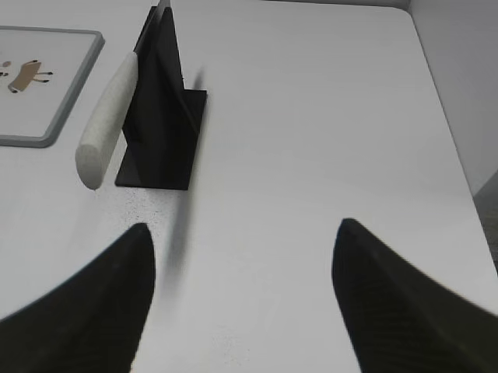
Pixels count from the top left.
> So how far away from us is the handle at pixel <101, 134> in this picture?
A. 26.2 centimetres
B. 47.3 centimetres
A
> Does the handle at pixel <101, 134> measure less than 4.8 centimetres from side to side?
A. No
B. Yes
B
